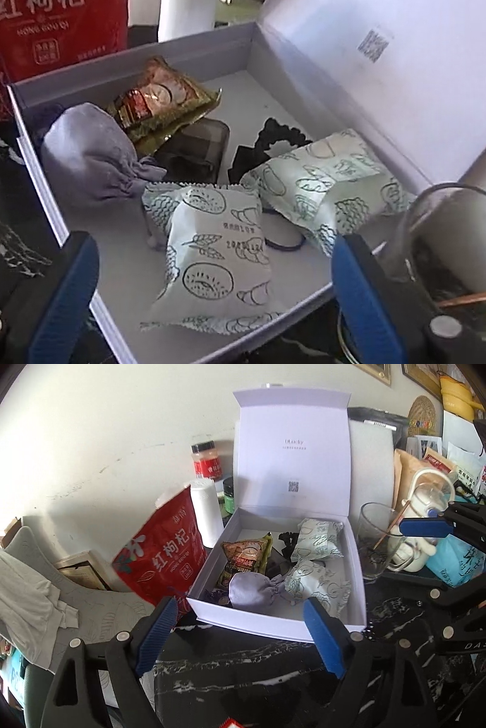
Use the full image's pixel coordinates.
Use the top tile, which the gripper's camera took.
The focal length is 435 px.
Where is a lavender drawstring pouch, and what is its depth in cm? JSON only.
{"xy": [94, 158], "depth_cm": 24.8}
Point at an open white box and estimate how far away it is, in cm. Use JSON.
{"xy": [37, 158], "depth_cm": 24.5}
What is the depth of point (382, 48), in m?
0.30
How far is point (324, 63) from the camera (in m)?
0.34
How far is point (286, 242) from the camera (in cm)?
29.0
